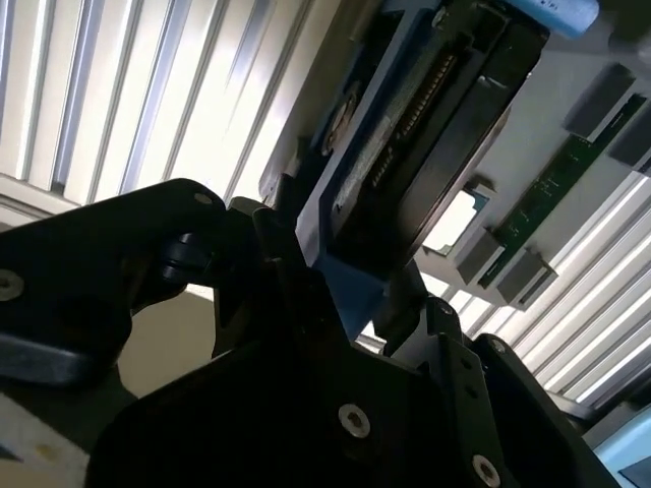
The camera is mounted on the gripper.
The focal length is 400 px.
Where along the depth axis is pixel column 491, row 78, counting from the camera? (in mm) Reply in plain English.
In this image, the depth of pixel column 491, row 78 is roughly 86 millimetres.
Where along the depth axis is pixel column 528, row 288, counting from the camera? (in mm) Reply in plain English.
In this image, the depth of pixel column 528, row 288 is roughly 267 millimetres.
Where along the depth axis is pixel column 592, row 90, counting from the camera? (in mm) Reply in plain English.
In this image, the depth of pixel column 592, row 90 is roughly 227 millimetres.
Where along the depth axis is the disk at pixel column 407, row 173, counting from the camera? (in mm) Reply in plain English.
In this image, the depth of the disk at pixel column 407, row 173 is roughly 97 millimetres.
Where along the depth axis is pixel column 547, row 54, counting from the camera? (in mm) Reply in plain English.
In this image, the depth of pixel column 547, row 54 is roughly 218 millimetres.
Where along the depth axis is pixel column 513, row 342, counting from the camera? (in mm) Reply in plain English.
In this image, the depth of pixel column 513, row 342 is roughly 334 millimetres.
